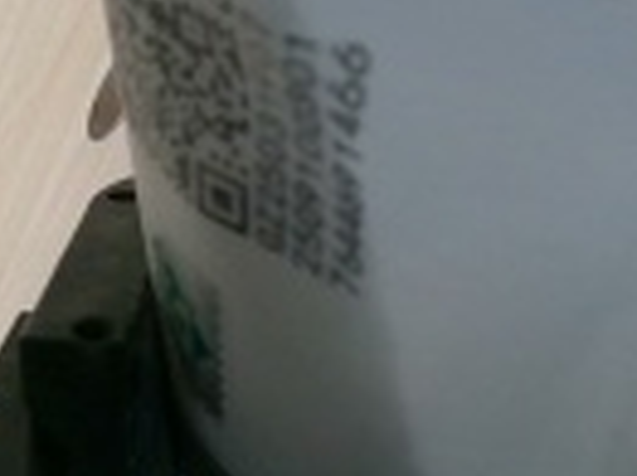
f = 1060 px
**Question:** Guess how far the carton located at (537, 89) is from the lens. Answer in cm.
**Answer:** I'd estimate 5.2 cm.

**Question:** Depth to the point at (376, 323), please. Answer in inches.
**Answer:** Around 2.5 in.

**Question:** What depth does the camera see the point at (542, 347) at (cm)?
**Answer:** 6.2 cm from the camera.

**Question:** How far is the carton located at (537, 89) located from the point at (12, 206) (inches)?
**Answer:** roughly 14.8 in

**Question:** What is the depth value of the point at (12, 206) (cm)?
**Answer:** Around 40.6 cm.

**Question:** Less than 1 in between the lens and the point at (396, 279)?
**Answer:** No.

